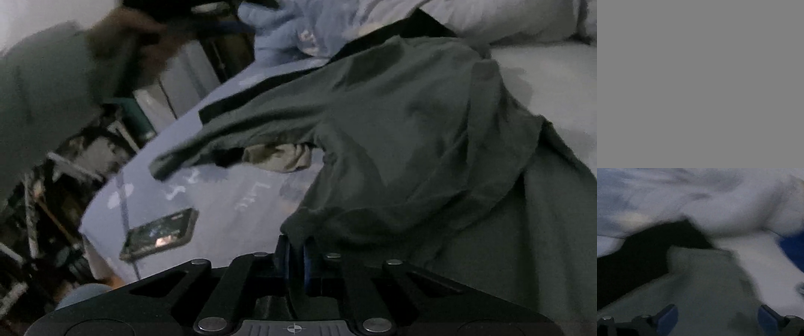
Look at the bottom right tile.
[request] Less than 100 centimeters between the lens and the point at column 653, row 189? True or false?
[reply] True.
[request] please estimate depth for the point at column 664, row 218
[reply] 54.5 centimeters.
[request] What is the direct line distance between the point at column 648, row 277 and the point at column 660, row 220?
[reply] 23.8 centimeters.
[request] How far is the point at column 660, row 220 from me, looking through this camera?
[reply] 54.0 centimeters.
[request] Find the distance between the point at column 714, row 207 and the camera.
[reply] 62.6 centimeters.
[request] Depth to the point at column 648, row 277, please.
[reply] 35.8 centimeters.
